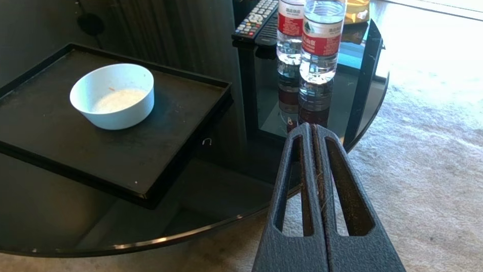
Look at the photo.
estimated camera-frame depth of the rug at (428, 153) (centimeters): 105
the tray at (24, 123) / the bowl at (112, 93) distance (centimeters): 13
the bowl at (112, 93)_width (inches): 5
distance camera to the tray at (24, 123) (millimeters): 497
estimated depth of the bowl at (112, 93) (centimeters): 54
